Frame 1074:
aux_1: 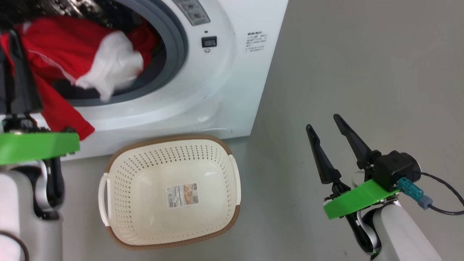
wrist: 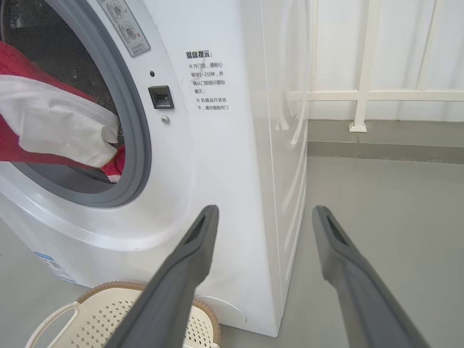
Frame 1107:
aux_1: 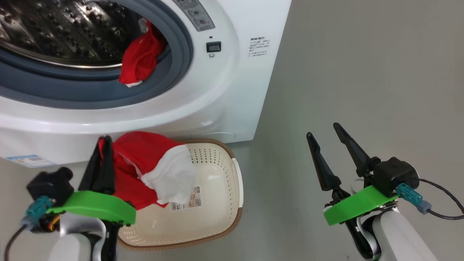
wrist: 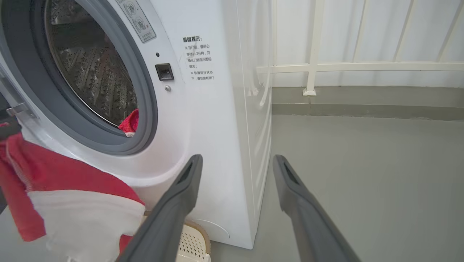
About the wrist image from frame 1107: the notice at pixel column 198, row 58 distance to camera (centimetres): 20.1
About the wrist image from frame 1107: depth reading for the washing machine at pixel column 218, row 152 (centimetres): 28.3
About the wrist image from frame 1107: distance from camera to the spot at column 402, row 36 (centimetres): 82.6
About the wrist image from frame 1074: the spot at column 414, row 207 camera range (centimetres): 69.7
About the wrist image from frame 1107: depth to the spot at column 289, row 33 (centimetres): 106.5
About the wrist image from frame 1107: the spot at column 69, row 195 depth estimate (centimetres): 23.6
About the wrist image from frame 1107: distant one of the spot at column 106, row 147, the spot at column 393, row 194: spot at column 393, row 194
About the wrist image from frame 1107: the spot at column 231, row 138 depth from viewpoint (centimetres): 25.7
